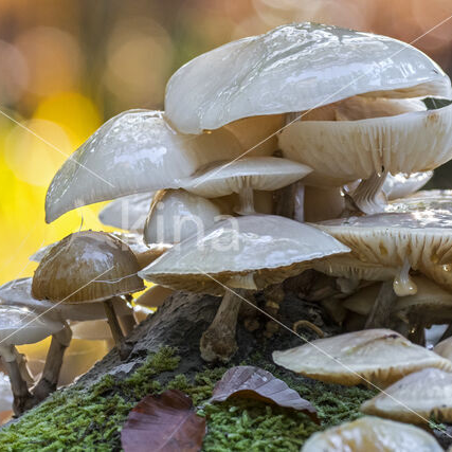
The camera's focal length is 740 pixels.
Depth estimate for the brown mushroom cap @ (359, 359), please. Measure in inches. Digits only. 6.5
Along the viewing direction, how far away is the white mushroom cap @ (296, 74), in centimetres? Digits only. 19.4
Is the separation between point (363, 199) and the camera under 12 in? Yes.
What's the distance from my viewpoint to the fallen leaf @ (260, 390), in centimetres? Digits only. 18.6
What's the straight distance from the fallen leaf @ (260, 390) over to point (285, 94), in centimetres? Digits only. 7.5
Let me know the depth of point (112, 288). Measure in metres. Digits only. 0.224
